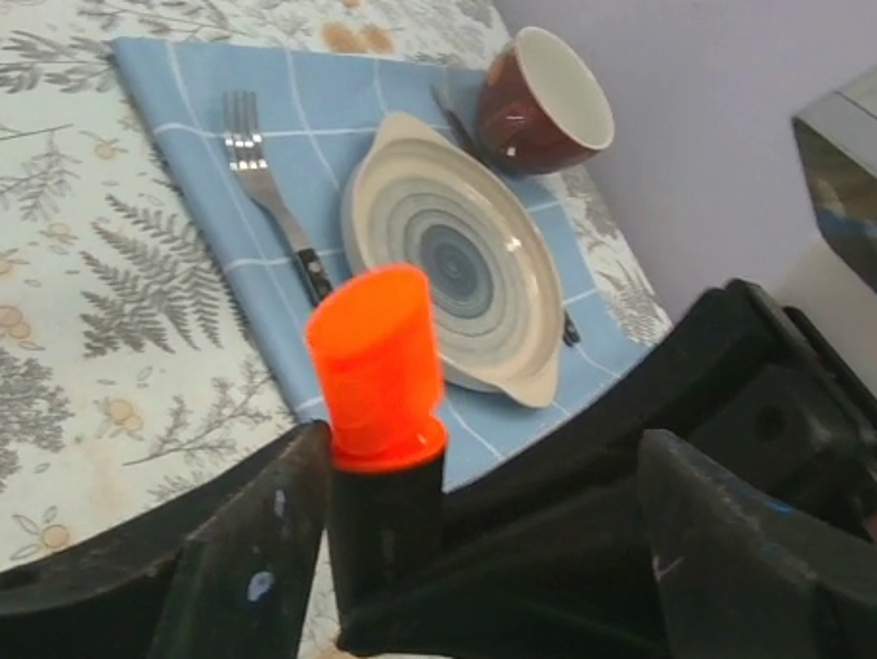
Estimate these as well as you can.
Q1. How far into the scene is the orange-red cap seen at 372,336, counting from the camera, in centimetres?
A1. About 13.7 centimetres from the camera.

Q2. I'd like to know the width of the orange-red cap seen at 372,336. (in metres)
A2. The orange-red cap seen at 372,336: about 0.024 metres.

